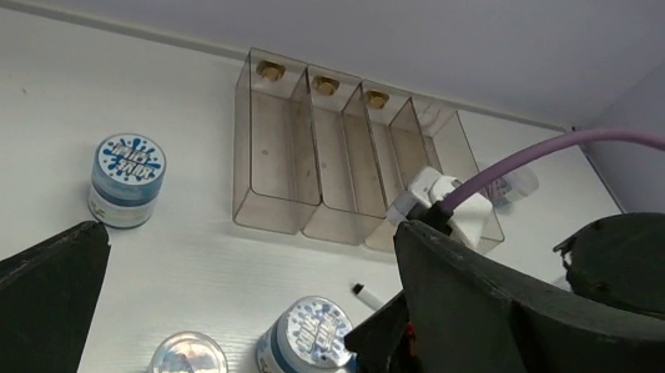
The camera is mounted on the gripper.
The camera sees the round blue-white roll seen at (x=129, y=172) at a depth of 42.8 cm.
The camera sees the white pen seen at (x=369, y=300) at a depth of 51.5 cm.
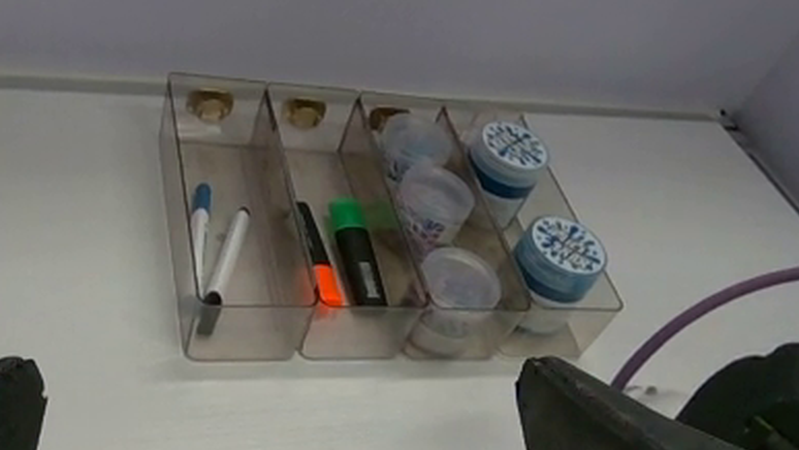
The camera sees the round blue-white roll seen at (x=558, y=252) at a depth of 58.7 cm.
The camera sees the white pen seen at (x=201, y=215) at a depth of 61.3 cm.
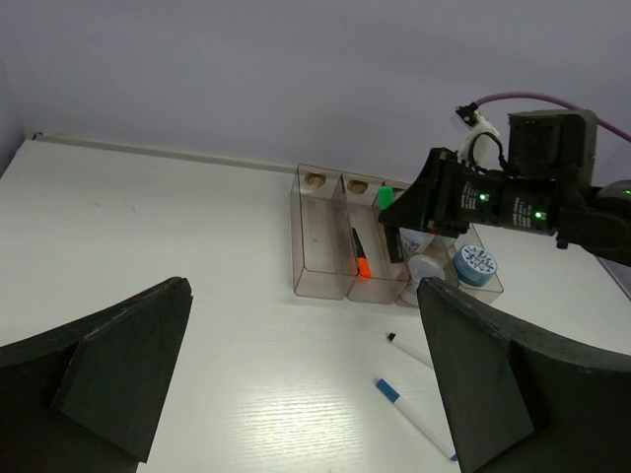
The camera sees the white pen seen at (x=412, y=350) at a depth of 53.3 cm.
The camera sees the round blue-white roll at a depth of 58.6 cm.
